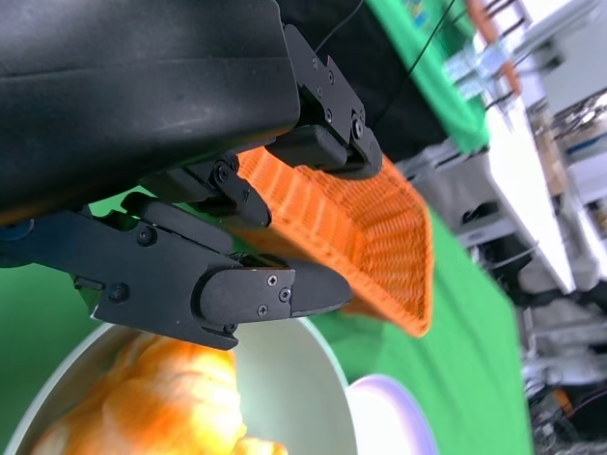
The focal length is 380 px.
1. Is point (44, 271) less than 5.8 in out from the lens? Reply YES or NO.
NO.
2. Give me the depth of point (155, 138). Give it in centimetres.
Looks like 6.8 cm.
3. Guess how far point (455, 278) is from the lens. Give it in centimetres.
The depth is 64.7 cm.
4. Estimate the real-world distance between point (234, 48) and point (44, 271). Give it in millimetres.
About 236 mm, straight-line.
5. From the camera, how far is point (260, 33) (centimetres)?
That's 8.8 cm.
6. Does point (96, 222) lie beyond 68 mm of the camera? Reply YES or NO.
YES.
